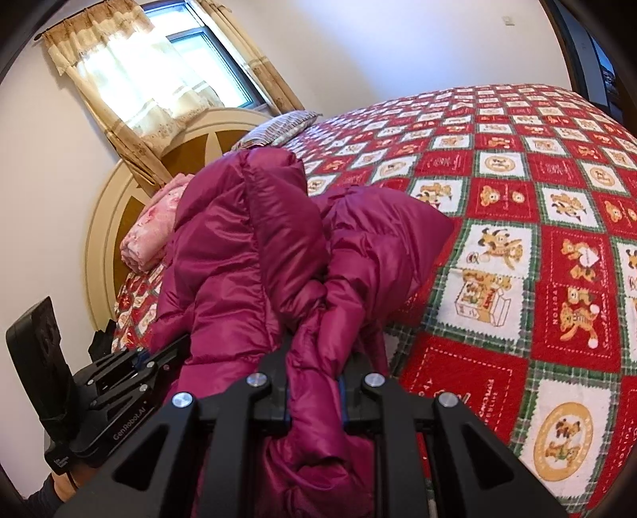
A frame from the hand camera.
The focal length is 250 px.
Which lies at the greater depth: the spot at <323, 169> or the spot at <147, 354>?
spot at <323, 169>
Which lies at the greater depth: the spot at <169, 433> or the spot at <253, 375>?
spot at <253, 375>
Which lies at the greater depth: the spot at <503, 389> or the spot at <309, 431>?
spot at <503, 389>
What's the depth of the spot at <471, 264> in this frame in cm?
19.1
What's the distance between the spot at <253, 375> and the spot at <309, 431> in cm?
2.9
